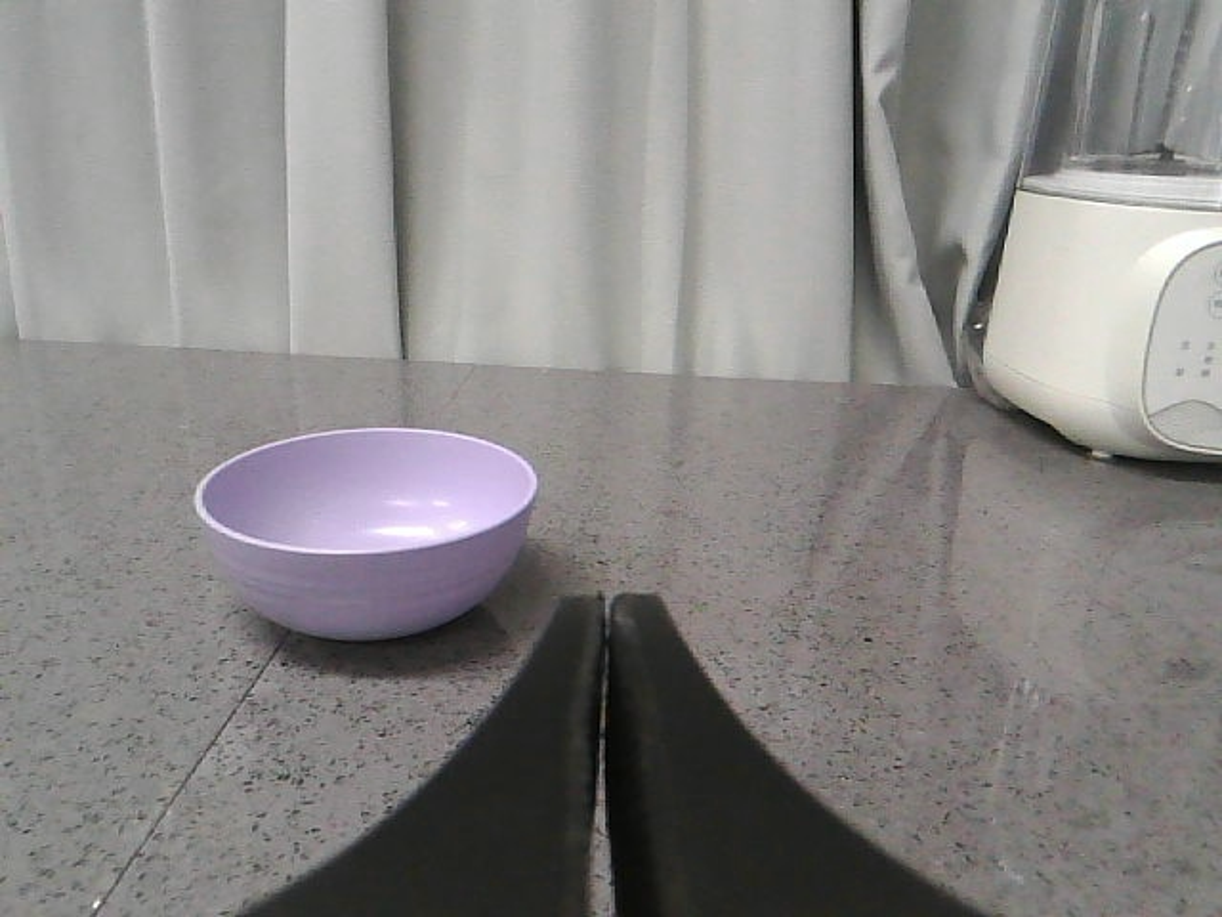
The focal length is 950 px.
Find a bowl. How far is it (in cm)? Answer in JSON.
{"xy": [365, 530], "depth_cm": 43.8}
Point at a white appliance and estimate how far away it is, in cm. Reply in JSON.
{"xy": [1117, 316], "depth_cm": 58.7}
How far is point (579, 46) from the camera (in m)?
0.729
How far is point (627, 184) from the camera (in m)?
0.773
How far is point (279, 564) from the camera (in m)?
0.333
